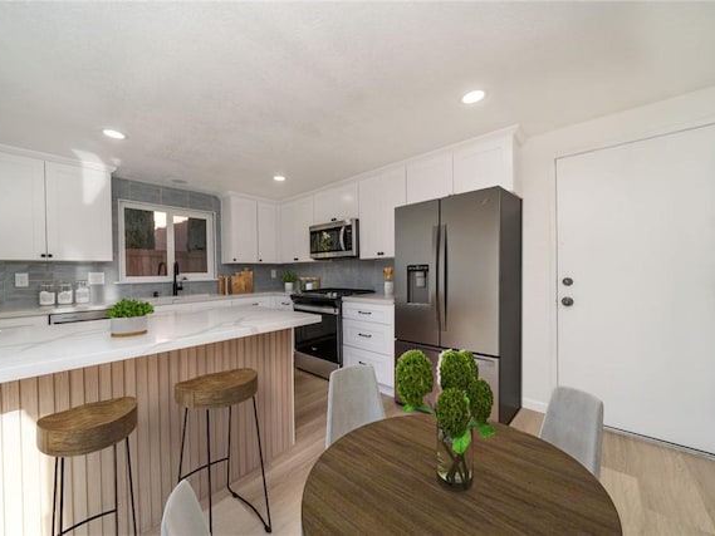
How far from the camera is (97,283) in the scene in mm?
3210

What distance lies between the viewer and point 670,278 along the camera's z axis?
2.16 meters

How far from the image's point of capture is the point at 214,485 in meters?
1.70

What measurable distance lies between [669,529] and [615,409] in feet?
3.14

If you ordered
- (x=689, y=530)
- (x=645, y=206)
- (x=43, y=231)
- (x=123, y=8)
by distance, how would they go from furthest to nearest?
(x=43, y=231) → (x=645, y=206) → (x=689, y=530) → (x=123, y=8)

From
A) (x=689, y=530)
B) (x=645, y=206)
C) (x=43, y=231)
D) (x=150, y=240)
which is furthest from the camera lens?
(x=150, y=240)

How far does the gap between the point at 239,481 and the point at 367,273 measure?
2673mm

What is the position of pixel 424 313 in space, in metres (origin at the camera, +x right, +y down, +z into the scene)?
(0.56, 0.39, 2.61)

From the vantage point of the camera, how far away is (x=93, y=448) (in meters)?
1.03

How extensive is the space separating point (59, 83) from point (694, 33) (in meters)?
3.37

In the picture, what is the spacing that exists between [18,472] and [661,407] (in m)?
3.63

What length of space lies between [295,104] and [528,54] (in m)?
1.36

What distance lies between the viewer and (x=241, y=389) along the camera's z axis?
1435 millimetres

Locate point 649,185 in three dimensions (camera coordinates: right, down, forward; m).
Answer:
(2.03, -0.58, 2.22)

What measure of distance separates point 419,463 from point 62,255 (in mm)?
3657

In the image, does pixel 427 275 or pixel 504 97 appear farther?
pixel 427 275

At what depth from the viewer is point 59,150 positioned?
2.57 m

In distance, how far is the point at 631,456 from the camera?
2077 mm

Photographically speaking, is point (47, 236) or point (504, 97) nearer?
point (504, 97)

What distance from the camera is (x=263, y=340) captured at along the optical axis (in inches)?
77.9

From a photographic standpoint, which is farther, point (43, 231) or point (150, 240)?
point (150, 240)

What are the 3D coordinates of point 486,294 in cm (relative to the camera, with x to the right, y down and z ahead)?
(96, 20, 231)

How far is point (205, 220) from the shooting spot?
421 centimetres
